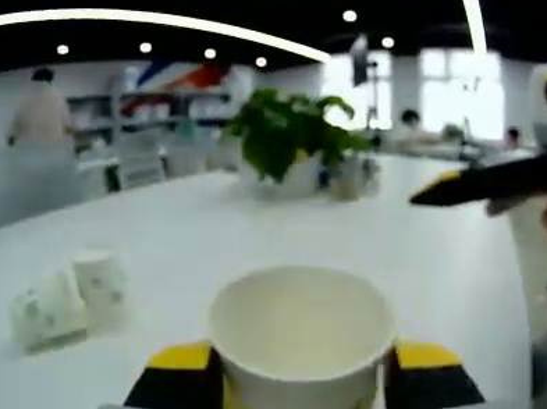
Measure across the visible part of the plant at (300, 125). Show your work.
Physical size ≈ 31.1 cm
Endpoints: (242, 152), (347, 104)
Size in pixels = √((347 − 242)² + (152 − 104)²) = 115 px
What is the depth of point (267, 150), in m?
0.726
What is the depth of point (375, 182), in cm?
80.7
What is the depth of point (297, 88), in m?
6.004
